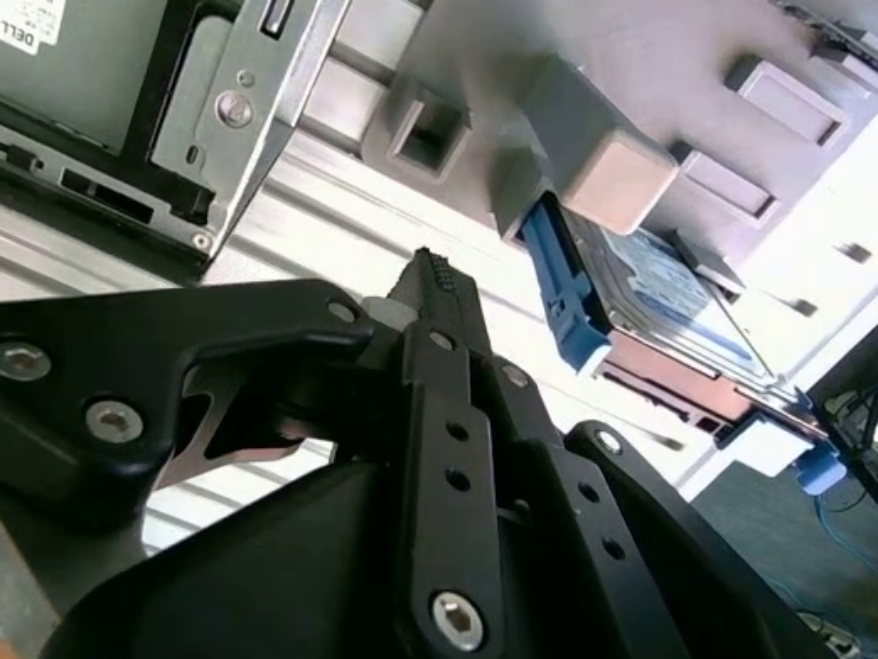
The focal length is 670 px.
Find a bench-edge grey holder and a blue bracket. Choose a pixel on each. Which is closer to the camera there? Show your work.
Bench-edge grey holder: pixel (769, 88), depth ≈ 31.0 cm
Blue bracket: pixel (563, 282), depth ≈ 25.7 cm
Comparison: 25.7 < 31.0
Closer: blue bracket
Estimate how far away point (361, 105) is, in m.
0.338
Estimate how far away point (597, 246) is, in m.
0.280
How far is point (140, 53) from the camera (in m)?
0.179
